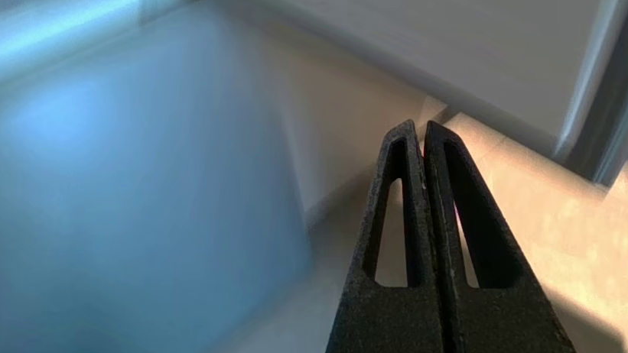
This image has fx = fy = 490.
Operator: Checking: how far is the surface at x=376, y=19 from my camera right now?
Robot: 0.474m
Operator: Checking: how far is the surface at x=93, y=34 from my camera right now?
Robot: 0.664m
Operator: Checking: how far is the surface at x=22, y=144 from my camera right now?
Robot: 0.661m
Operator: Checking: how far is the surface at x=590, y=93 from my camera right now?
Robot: 0.356m
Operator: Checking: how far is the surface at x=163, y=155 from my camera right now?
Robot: 0.805m
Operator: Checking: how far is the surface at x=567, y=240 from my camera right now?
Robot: 1.241m
